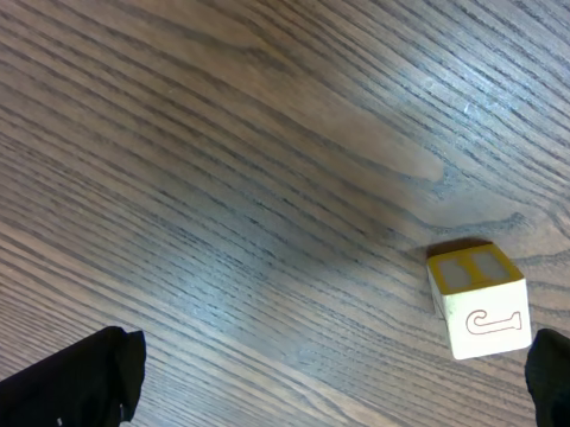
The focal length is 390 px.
| the spot at (134,164) z distance from camera | 16.4 centimeters |
| more distant of the spot at (336,220) / the spot at (277,27) | the spot at (336,220) |
| the spot at (235,323) distance from lens | 18.7 centimeters |
| straight-line distance the spot at (235,323) to the spot at (336,220) | 7.2 centimeters |
